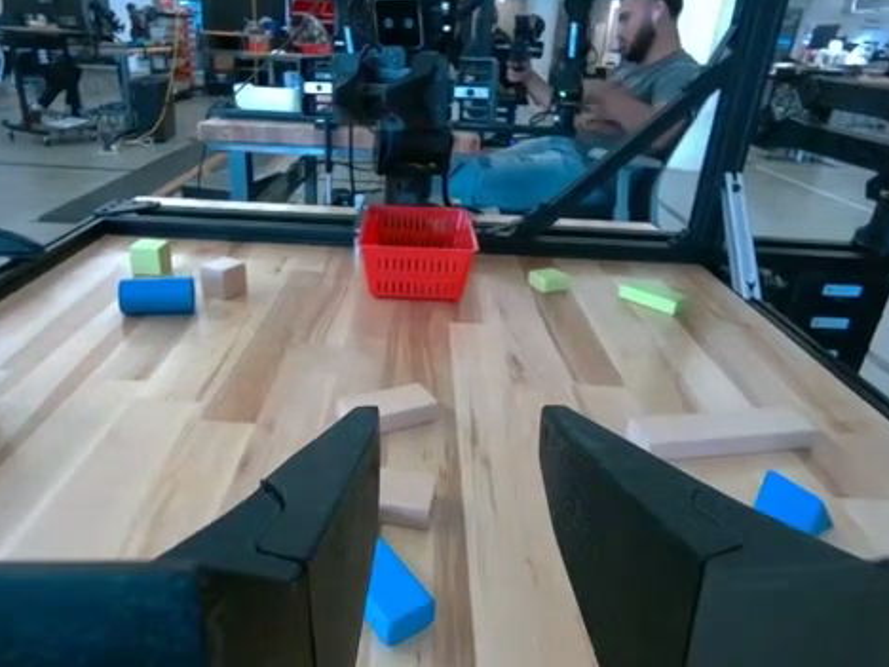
Prompt: Along the line the hand is pointing, how far ahead of the fingertips does the blue block near (785, 498) lie? Answer in a sentence.
Response: Along where the gripper points, the separation between its tips and the blue block near (785, 498) is 18.6 centimetres.

Prompt: Does the end effector need a leftward or rightward shift to align with the blue block near (785, 498)? Answer in a sentence.
Response: Relative to the end effector, the blue block near (785, 498) falls on the right.

Prompt: In the gripper frame, where vertically is the blue block near (785, 498) compared with the gripper's line of pointing? Answer in a sentence.
Response: Relative to where the jaws point in the wrist view, the blue block near (785, 498) is 14.5 centimetres down.

